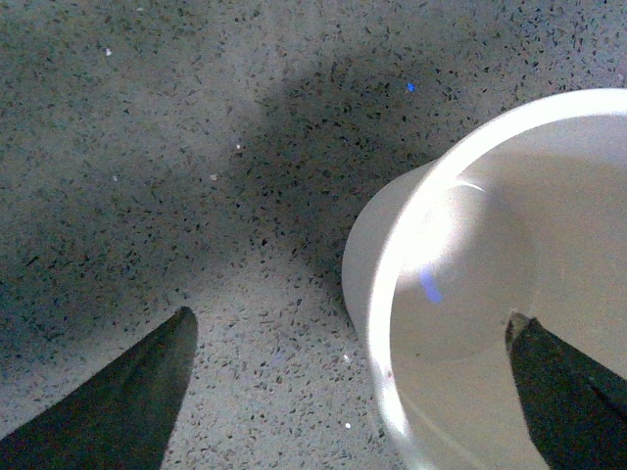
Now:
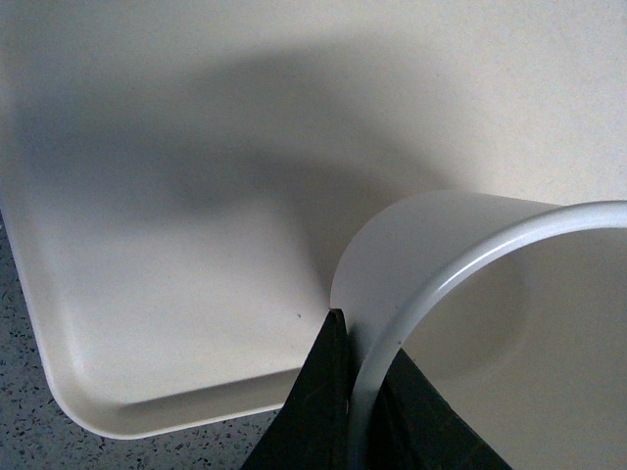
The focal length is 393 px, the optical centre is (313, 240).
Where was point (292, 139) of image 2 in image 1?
out of view
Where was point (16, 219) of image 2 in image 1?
out of view
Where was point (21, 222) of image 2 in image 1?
out of view
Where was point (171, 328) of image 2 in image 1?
out of view
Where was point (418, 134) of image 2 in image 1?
out of view
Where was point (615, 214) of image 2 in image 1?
moved
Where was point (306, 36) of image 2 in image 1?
out of view
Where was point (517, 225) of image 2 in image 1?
moved
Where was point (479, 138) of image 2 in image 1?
out of view
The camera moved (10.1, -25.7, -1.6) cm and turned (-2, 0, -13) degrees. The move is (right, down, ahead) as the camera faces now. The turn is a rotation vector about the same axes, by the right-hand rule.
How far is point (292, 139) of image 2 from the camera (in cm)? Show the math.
Same point in image 1: out of view, so can't triangulate
Depth by eye: about 16.4 cm
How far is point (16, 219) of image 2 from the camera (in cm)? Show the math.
Same point in image 1: out of view, so can't triangulate
Depth by eye: about 15.5 cm
